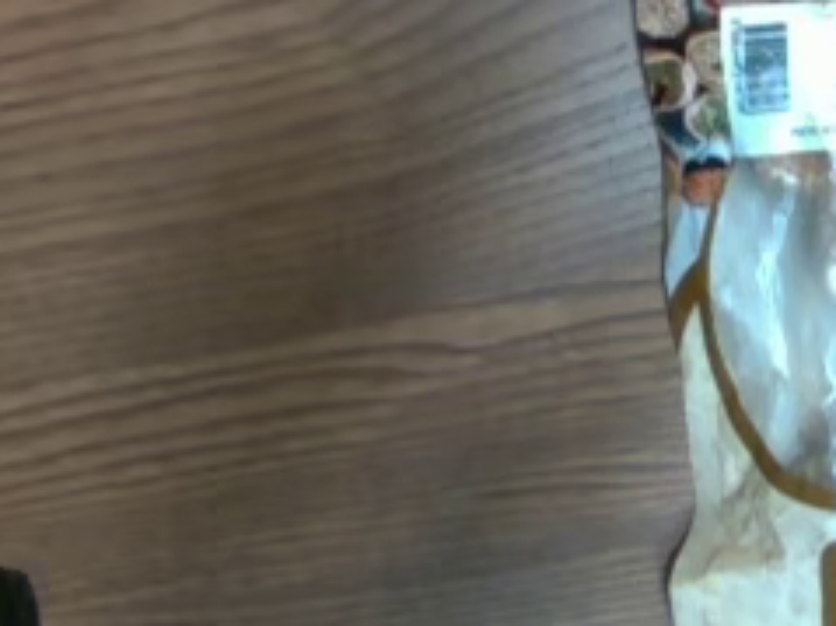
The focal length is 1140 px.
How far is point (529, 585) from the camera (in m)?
0.333
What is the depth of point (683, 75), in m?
0.303
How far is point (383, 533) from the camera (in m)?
0.333
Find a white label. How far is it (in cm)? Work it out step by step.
Position in the image: (820, 57)
Endpoints: (817, 4), (825, 147)
Apparent size = √((825 - 817)² + (147 - 4)²) = 143 px
Actual size ≈ 3.7 cm
Distance = focal length × actual size / apparent size = 1140 × 3.7 / 143 = 29.5 cm
